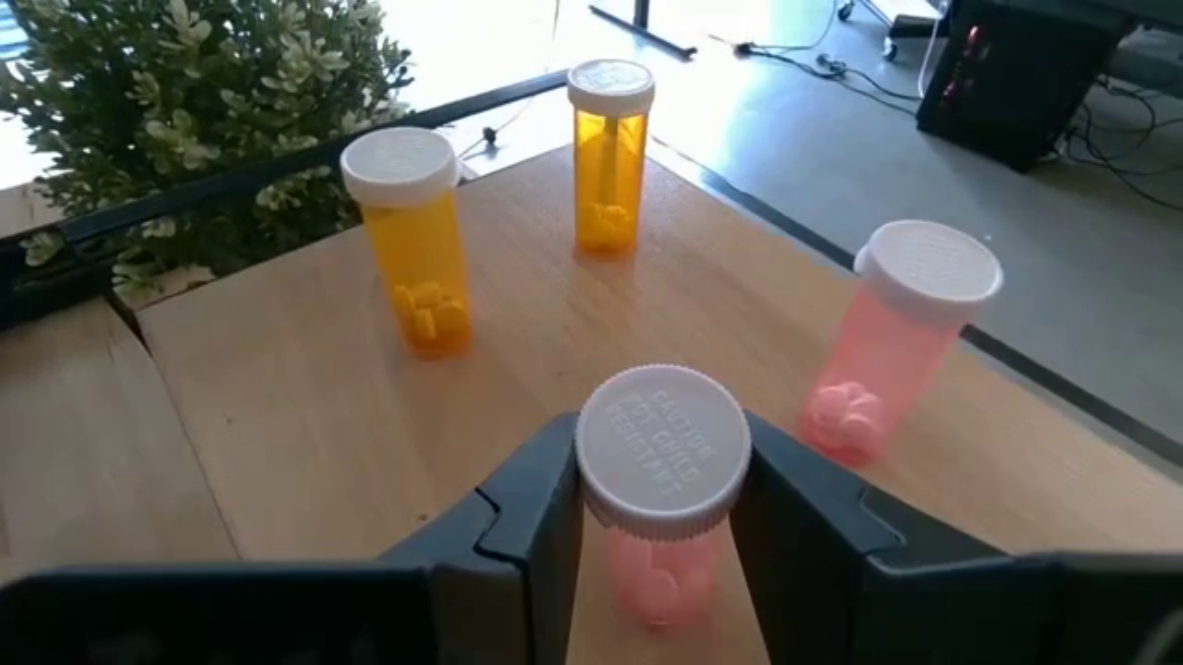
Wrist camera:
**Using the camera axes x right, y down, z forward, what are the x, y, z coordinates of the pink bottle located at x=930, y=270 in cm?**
[6.6, -1.3, 11.9]

